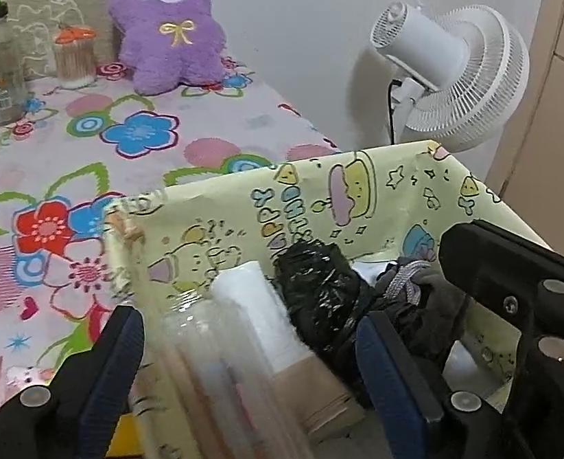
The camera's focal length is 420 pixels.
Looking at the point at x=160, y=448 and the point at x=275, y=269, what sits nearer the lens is the point at x=160, y=448.
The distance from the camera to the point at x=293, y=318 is 0.21 meters.
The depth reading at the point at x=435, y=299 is 0.21 meters.
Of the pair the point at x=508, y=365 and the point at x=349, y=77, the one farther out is the point at x=349, y=77.
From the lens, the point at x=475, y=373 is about 0.23 meters away.
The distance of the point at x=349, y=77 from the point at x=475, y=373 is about 0.69 meters.
